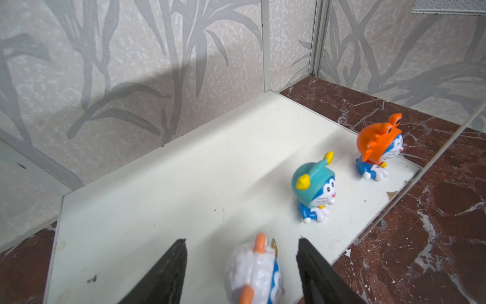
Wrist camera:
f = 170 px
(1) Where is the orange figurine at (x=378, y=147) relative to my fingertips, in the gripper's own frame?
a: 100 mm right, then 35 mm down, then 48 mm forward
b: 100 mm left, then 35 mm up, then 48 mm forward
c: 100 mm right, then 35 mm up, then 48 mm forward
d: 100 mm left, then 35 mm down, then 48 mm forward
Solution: c
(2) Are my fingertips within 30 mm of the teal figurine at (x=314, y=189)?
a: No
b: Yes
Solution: a
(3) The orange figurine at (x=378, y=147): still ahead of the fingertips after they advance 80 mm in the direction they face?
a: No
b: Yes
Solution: a
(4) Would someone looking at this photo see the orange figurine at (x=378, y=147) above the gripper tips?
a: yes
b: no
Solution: a
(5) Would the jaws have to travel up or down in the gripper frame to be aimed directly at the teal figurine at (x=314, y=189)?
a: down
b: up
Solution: b
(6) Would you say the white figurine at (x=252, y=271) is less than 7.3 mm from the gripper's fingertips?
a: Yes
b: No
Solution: b
